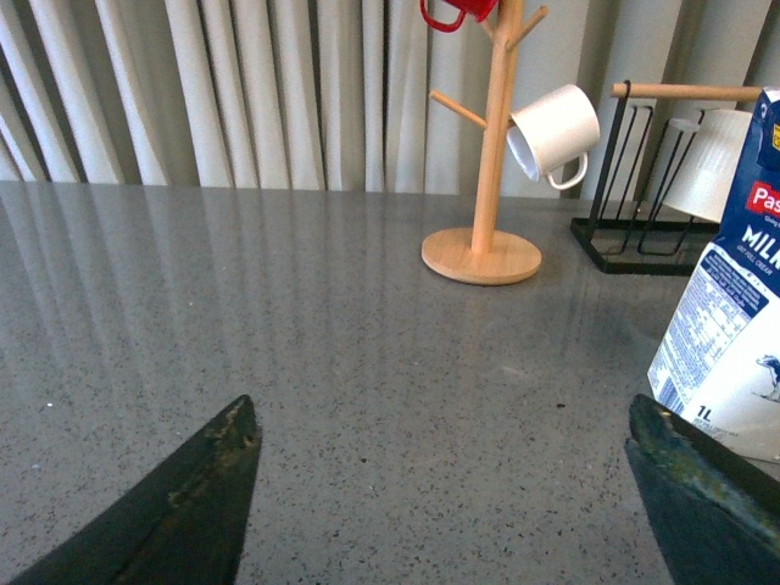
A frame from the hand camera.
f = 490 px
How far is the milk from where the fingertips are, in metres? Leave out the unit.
0.246
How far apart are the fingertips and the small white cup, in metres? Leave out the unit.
0.406
